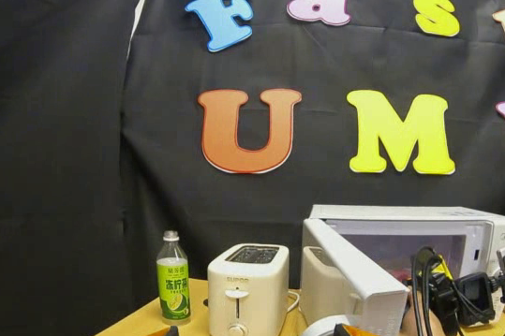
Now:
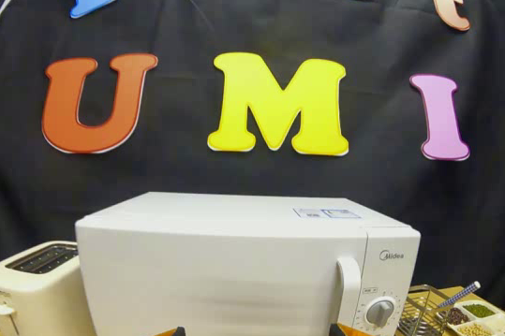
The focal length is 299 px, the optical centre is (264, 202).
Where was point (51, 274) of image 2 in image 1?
[274, 264]
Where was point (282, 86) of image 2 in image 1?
[402, 119]
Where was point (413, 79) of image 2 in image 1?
[499, 106]
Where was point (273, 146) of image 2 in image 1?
[399, 168]
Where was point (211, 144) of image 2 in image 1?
[352, 167]
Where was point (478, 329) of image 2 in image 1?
out of view
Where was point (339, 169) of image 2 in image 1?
[449, 185]
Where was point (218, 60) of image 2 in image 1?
[350, 96]
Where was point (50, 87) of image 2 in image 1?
[205, 114]
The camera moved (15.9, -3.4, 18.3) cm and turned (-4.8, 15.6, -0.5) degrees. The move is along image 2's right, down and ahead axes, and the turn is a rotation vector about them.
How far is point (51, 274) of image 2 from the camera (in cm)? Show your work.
Same point in image 1: (274, 264)
Lens distortion: too large to triangulate
Depth by eye: about 30.6 cm
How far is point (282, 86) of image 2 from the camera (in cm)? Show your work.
Same point in image 1: (402, 119)
Lens distortion: too large to triangulate
Depth by eye: about 73.1 cm
